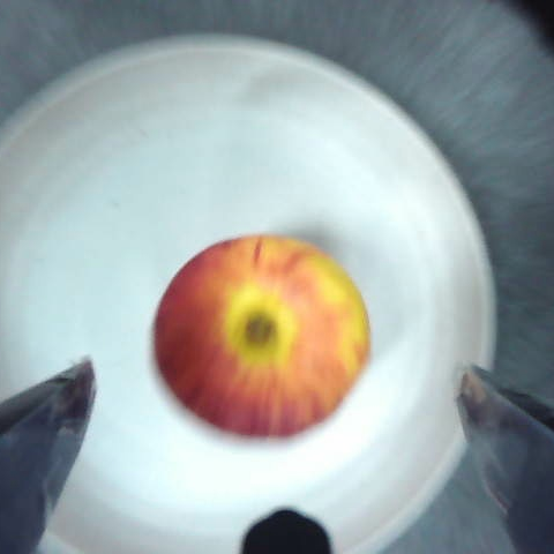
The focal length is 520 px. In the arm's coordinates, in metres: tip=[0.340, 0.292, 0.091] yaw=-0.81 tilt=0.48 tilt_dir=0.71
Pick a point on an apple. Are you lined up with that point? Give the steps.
Apple: at (260, 335)
Where the gripper would land: (276, 372)
Offset right in the image ≈ -0.005 m
Offset up in the image ≈ 0.011 m
Image right, in the arm's axes = (cos(yaw), sin(yaw)) = (cos(-0.81), sin(-0.81)) = (0.689, -0.724)
Image up, in the arm's axes = (-sin(yaw), cos(yaw)) = (0.724, 0.689)
Move = offset right × image right + offset up × image up = -0.005 × (0.689, -0.724) + 0.011 × (0.724, 0.689) = (0.005, 0.011) m
Goal = tip + move = (0.340, 0.292) + (0.005, 0.011) = (0.345, 0.303) m
Length of the move = √(0.005² + 0.011²) = 0.012 m
Lined up (within 0.02 m)? 0.012 < 0.02, so yes
